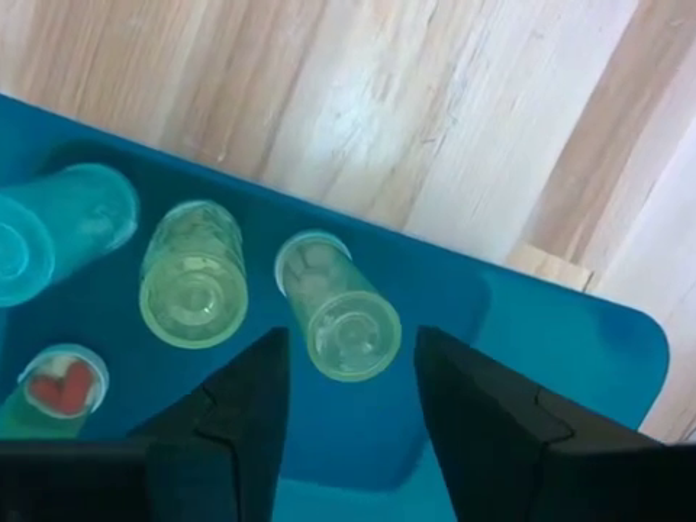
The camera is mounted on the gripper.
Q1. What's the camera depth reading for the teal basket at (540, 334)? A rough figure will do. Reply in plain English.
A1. That's 17cm.

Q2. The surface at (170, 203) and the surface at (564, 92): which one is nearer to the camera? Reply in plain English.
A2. The surface at (170, 203) is in front.

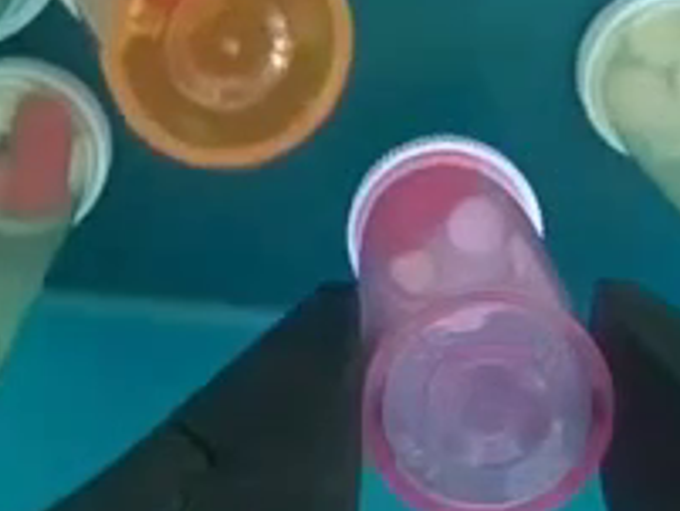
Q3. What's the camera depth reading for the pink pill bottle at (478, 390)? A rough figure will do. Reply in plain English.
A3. That's 9cm.

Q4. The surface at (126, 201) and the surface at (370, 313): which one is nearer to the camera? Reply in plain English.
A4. The surface at (370, 313) is in front.

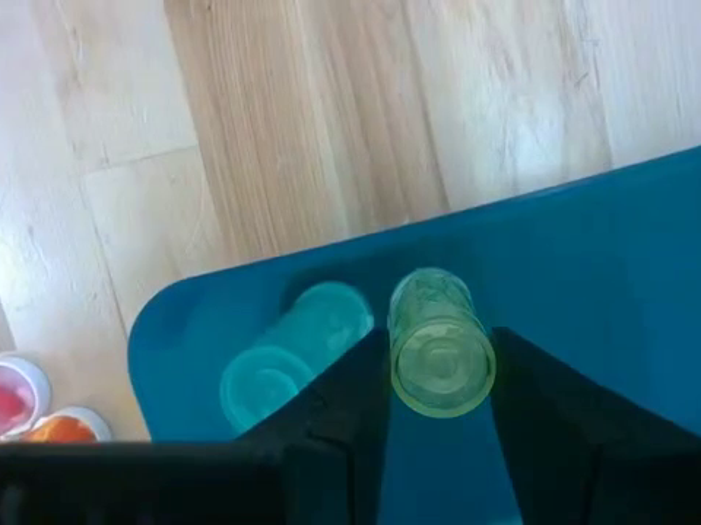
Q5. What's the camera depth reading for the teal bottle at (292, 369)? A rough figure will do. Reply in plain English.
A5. That's 10cm.

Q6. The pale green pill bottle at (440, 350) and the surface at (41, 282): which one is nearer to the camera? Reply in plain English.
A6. The pale green pill bottle at (440, 350) is in front.

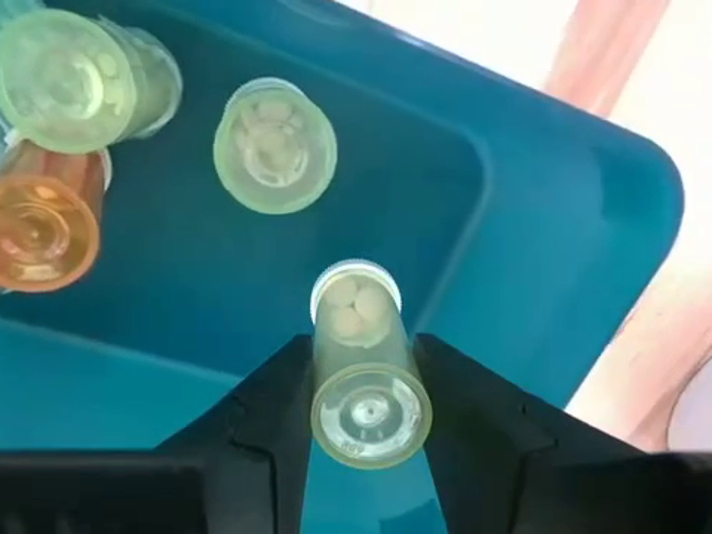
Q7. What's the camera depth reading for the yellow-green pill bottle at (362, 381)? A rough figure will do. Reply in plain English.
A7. That's 8cm.

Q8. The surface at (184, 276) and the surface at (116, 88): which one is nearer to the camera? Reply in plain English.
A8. The surface at (116, 88) is in front.

